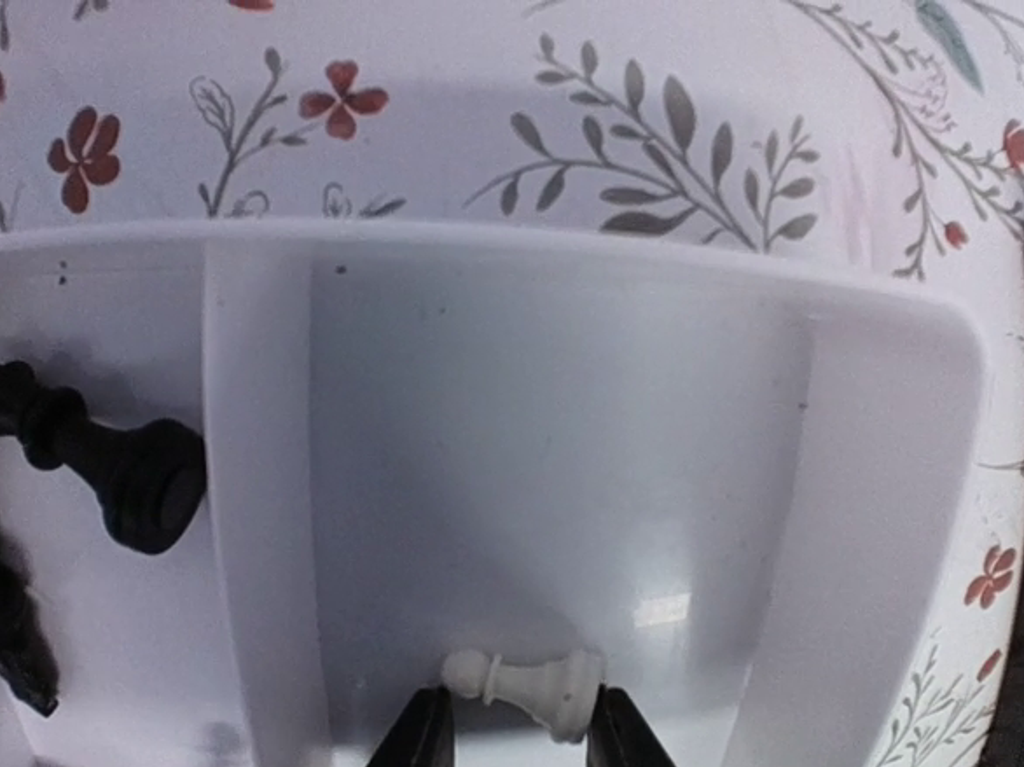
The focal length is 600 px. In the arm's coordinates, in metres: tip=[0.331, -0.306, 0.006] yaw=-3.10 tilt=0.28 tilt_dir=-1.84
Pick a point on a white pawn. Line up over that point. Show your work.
White pawn: pixel (556, 690)
Where the gripper would land: (521, 711)
Offset right in the picture ≈ 0.005 m
Offset up in the picture ≈ 0.006 m
Picture right, in the arm's axes = (cos(yaw), sin(yaw)) = (cos(-3.10), sin(-3.10)) = (-0.999, -0.042)
Picture up, in the arm's axes = (-sin(yaw), cos(yaw)) = (0.042, -0.999)
Move = offset right × picture right + offset up × picture up = 0.005 × (-0.999, -0.042) + 0.006 × (0.042, -0.999) = (-0.005, -0.006) m
Goal = tip + move = (0.331, -0.306) + (-0.005, -0.006) = (0.326, -0.312) m
Length of the move = √((-0.005)² + (-0.006)²) = 0.008 m
Lined up before the move (within 0.02 m)? 0.008 < 0.02, so yes
